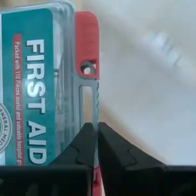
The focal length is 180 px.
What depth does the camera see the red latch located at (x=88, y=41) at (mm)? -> Its depth is about 107 millimetres.
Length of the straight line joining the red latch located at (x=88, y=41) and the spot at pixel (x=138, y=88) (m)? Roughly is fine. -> Around 0.29 metres.
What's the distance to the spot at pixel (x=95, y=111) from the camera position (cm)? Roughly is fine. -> Depth: 11 centimetres.
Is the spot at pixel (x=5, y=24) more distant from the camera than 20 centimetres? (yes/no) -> no
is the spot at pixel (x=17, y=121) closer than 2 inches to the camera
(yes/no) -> no
